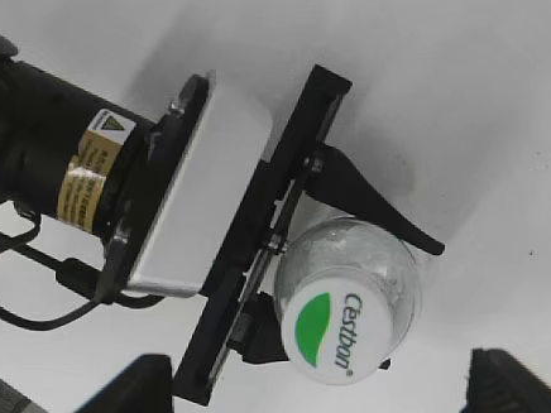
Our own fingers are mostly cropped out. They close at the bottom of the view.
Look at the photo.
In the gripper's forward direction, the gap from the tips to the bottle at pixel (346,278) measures 58 millimeters.
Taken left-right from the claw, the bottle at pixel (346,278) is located 8 millimeters right.
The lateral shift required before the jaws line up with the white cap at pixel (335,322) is 4 millimeters right.
